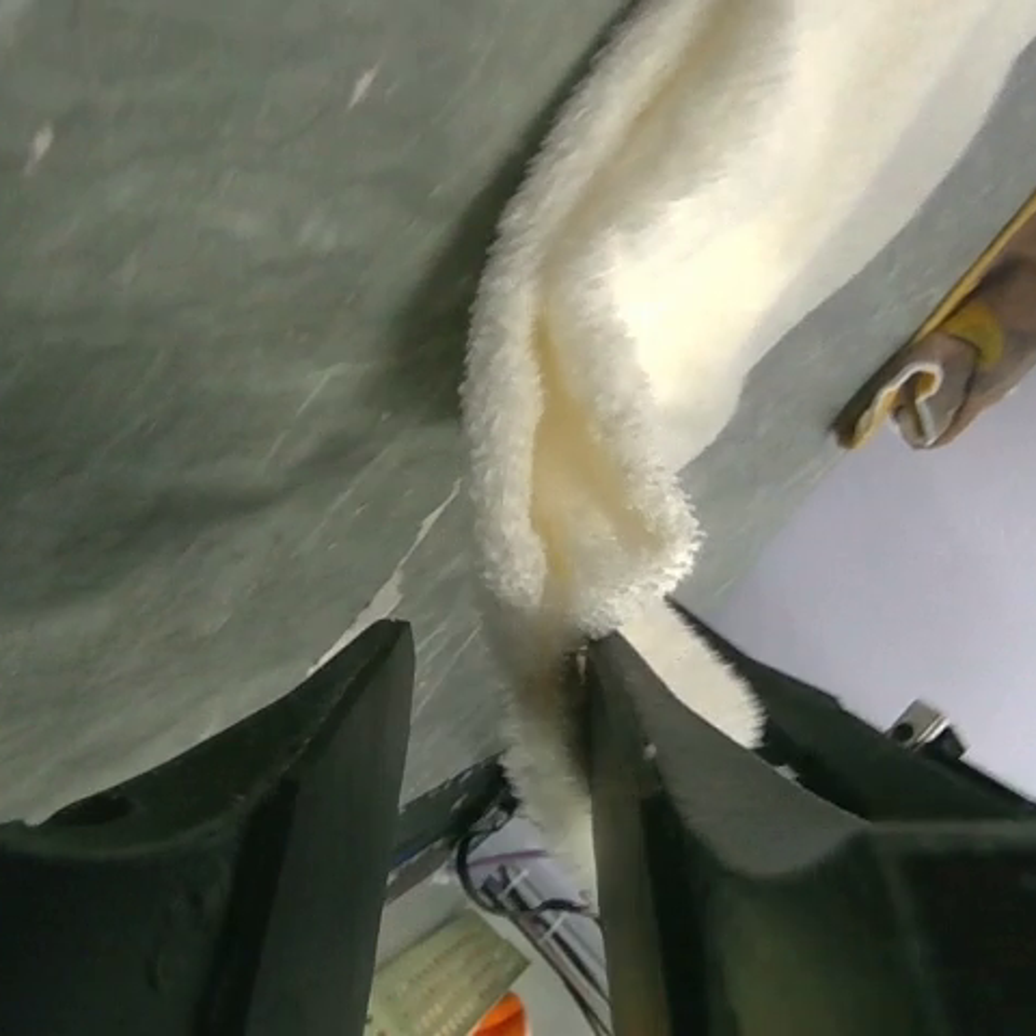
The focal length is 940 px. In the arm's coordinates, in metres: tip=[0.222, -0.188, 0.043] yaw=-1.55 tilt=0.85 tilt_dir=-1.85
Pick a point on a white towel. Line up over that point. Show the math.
White towel: at (762, 130)
Going straight down, the gripper lands at: (326, 477)
Error right in the image ~ 0.075 m
Error up in the image ~ 0.042 m
Image right, in the arm's axes = (cos(yaw), sin(yaw)) = (cos(-1.55), sin(-1.55)) = (0.021, -1.000)
Image up, in the arm's axes = (-sin(yaw), cos(yaw)) = (1.000, 0.021)
Move = error right * image right + error up * image up = 0.075 * (0.021, -1.000) + 0.042 * (1.000, 0.021) = (0.044, -0.074) m
New position = tip + move = (0.222, -0.188) + (0.044, -0.074) = (0.266, -0.262) m
Distance to move = sqrt(0.044**2 + (-0.074)**2) = 0.086 m
Lined up to begin with (within 0.02 m)? 0.086 >= 0.02, so no
